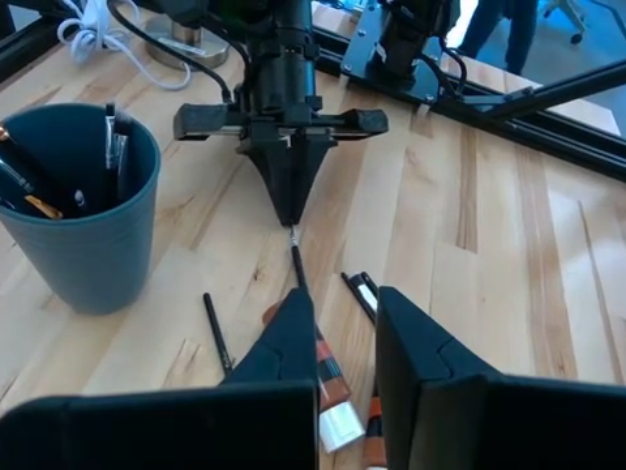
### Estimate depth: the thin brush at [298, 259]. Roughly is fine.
About 14 in

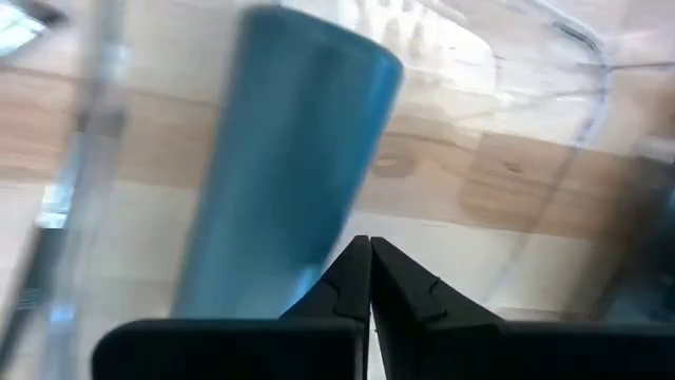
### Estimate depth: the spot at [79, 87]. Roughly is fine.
About 5 in

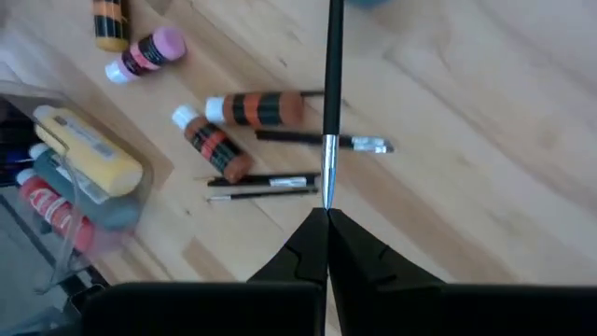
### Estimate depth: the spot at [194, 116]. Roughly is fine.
About 13 in

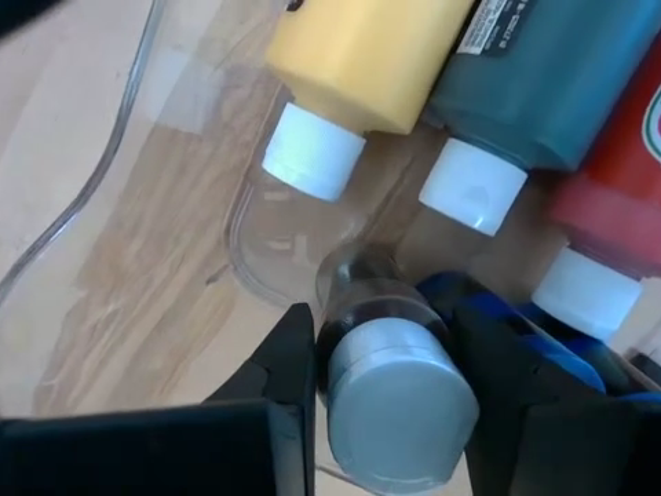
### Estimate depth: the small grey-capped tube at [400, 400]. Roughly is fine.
About 3 in

